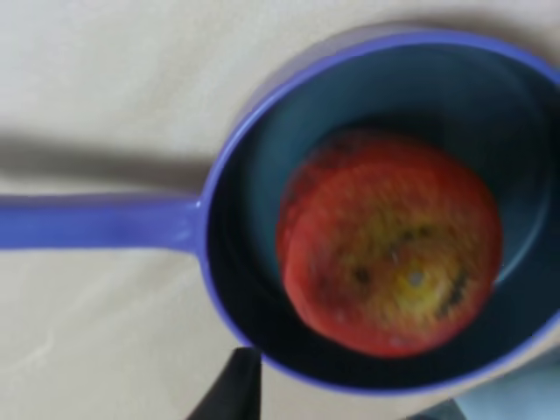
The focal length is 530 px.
(1) Tell me the width of the apple located at (393,246) in the real world.
A) 6.9cm
B) 12.7cm
Solution: A
(2) Tell me how far into the scene the pan located at (263,108) sits, measured from the camera.
A) 15.6cm
B) 7.6cm
Solution: A
(3) Measure how far the apple located at (393,246) and the pan located at (263,108) are from each other.
A) 5.5cm
B) 3.5cm
C) 2.3cm
Solution: A
